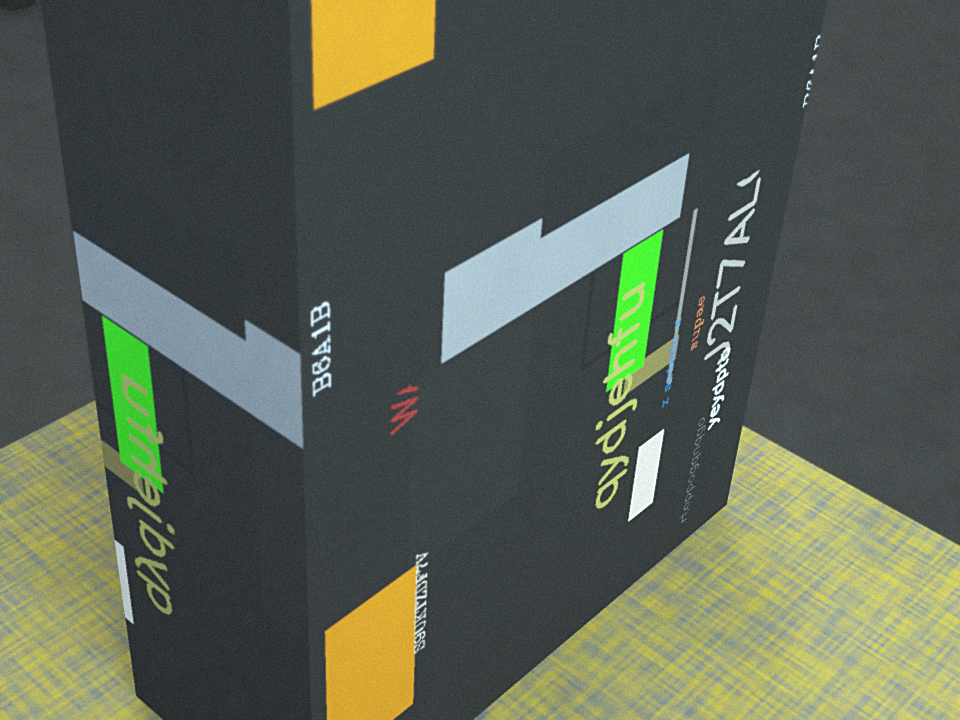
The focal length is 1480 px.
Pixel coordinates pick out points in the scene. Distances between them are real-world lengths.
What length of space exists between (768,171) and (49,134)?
2104mm

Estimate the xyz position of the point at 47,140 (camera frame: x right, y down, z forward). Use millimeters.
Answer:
(-661, -336, 2260)

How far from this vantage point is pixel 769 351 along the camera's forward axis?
1909mm

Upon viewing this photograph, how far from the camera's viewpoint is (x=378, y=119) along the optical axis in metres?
0.217

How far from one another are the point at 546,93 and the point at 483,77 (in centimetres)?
1.8

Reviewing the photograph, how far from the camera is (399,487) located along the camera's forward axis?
26.6cm

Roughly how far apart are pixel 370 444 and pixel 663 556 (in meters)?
0.145

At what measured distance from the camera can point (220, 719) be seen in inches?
12.09

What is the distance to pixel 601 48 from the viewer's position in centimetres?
25.3

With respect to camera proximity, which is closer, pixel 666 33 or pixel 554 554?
pixel 666 33

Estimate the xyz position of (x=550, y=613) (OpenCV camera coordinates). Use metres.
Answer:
(0.016, 0.058, 0.339)

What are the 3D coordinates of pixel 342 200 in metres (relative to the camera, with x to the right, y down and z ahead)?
(-0.020, -0.024, 0.218)

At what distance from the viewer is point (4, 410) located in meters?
1.740

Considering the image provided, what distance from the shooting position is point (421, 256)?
0.786 feet

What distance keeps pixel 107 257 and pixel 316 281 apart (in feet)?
0.171

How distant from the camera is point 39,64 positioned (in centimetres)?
246.3

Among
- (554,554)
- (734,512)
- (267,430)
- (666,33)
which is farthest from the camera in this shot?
(734,512)

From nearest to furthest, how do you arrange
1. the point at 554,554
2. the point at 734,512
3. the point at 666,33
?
the point at 666,33 < the point at 554,554 < the point at 734,512

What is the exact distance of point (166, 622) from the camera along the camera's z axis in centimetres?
30.5

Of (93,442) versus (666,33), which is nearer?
(666,33)

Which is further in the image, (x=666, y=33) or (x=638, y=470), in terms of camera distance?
(x=638, y=470)

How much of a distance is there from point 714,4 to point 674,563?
0.513 ft

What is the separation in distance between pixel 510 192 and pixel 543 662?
0.459 feet
